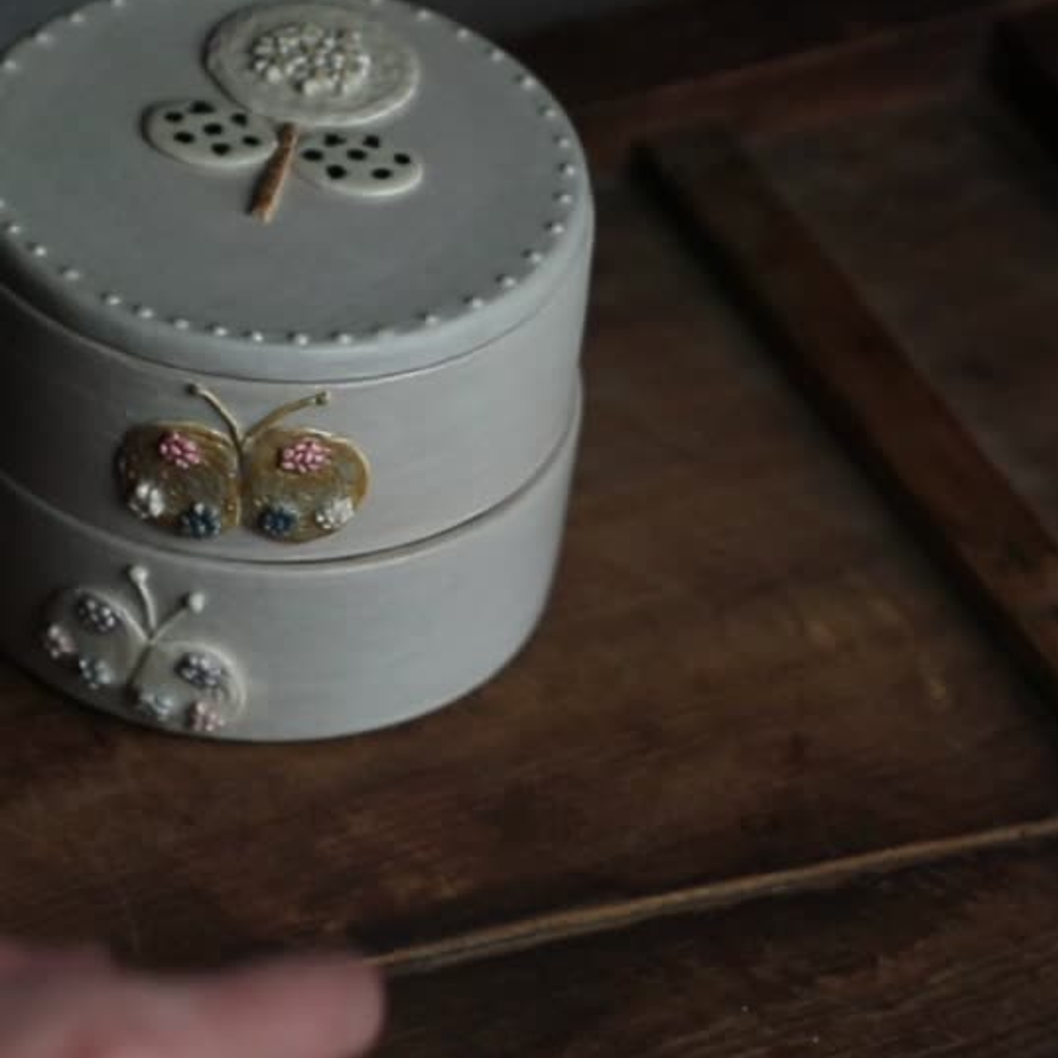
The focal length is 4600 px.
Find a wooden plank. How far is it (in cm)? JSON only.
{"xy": [1017, 568], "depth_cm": 97.9}
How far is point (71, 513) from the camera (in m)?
0.874
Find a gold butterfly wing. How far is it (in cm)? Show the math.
Pixel: (302, 483)
Endpoints: (243, 493), (369, 473)
Span in the image = √((369 - 243)² + (493 - 473)²) = 128 px
True span ≈ 2.4 cm
Distance = focal length · true span / span in the image = 4600 · 2.4 / 128 = 86.2 cm
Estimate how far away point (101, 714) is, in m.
0.912
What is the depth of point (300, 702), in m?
0.906
